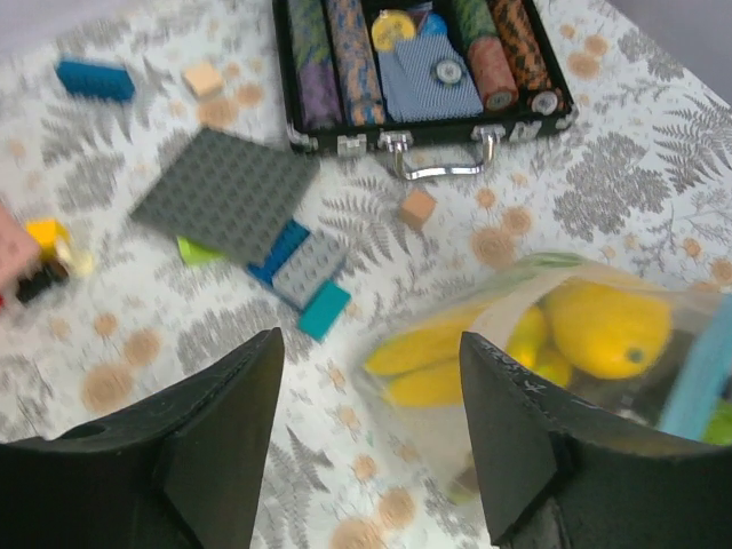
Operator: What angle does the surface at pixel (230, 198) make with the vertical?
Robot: 78 deg
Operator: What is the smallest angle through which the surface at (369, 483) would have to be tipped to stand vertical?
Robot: 90 deg
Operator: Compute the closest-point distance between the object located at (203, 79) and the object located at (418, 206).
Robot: 22.6 cm
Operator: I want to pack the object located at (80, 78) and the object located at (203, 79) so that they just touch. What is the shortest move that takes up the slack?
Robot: 5.1 cm
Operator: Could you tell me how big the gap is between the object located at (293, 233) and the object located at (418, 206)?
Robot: 8.8 cm
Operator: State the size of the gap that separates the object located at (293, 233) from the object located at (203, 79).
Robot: 17.2 cm
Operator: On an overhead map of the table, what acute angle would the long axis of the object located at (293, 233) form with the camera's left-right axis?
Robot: 57 deg
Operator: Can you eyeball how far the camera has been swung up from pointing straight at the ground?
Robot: 22 deg
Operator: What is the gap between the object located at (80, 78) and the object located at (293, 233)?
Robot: 21.8 cm
